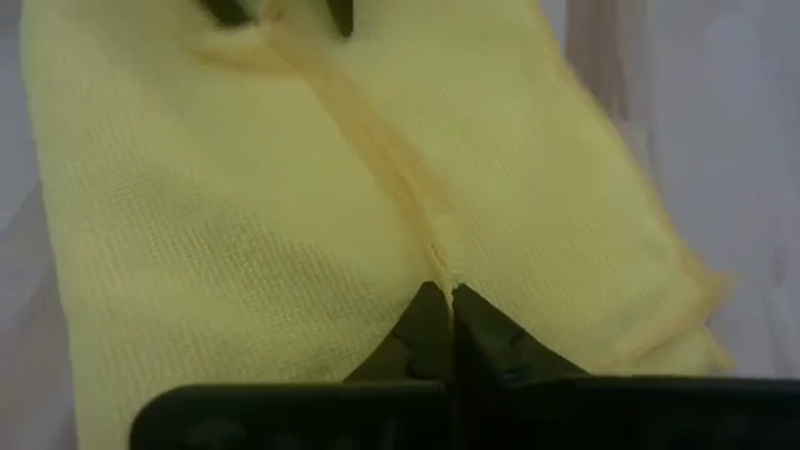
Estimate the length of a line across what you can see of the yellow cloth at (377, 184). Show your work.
Physical size ≈ 19.9 cm
Edge pixels: (51, 227), (625, 152)
Size in pixels = √((625 - 51)² + (227 - 152)²) = 579 px
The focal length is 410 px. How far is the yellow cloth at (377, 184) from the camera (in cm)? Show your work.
Depth = focal length · physical size / size in pixels = 410 · 19.9 / 579 = 14.1 cm
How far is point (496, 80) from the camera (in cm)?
16.5
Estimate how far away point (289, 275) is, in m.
0.122
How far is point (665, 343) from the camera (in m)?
0.131
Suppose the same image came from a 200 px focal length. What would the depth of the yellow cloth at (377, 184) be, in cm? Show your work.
Depth = focal length · physical size / size in pixels = 200 · 19.9 / 579 = 6.9 cm
